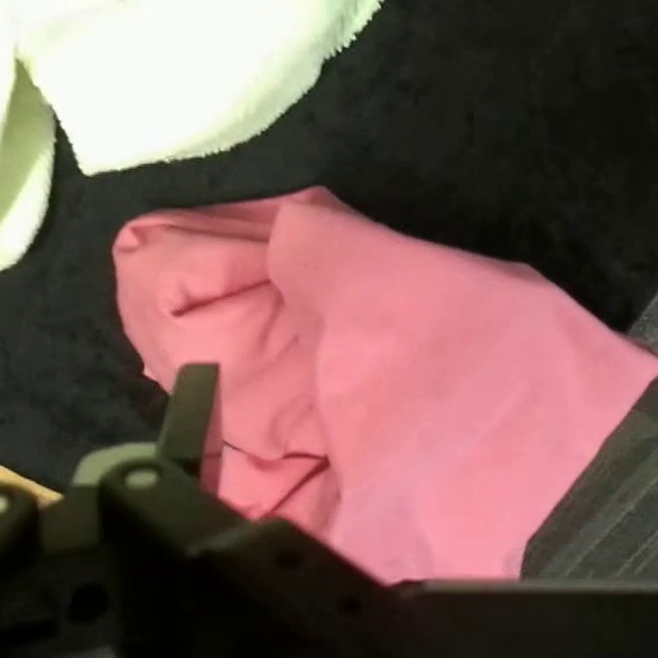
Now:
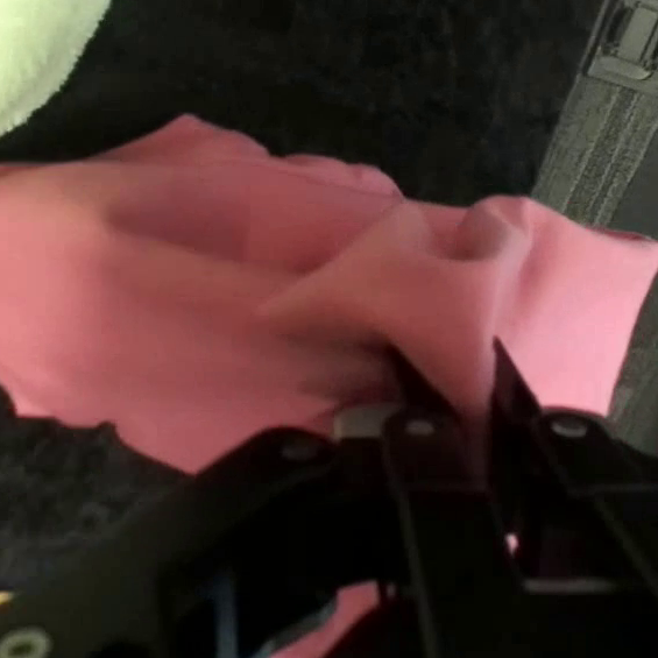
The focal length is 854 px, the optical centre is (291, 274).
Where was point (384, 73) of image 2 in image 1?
[519, 192]
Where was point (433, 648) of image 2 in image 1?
on the gripper
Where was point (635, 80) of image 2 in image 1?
out of view
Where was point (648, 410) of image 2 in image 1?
out of view
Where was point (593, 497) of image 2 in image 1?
on the gripper
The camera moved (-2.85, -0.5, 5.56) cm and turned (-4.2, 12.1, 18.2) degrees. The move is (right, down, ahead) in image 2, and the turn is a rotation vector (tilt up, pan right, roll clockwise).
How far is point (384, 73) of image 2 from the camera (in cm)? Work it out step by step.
In image 1: (519, 192)
Lens distortion: small
Corrected for the turn = (519, 192) rotated by (4.2, -12.1, -18.2) degrees = (292, 94)
Parallax in x = 292 - 384 = -92 px
Pixels from centre = 292 - 291 = 1 px
Depth = (focal length * move right - pixels from centre * move ahead) / parallax = (854 * (-2.85) - 1 * 5.56) / (-92) = (-2433.9 - 5.56) / (-92) = -2439.46 / (-92) = 26.5 cm
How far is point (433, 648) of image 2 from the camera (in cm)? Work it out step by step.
In image 1: it moves with the camera, so can't triangulate
Depth by eye ≈ 7.5 cm
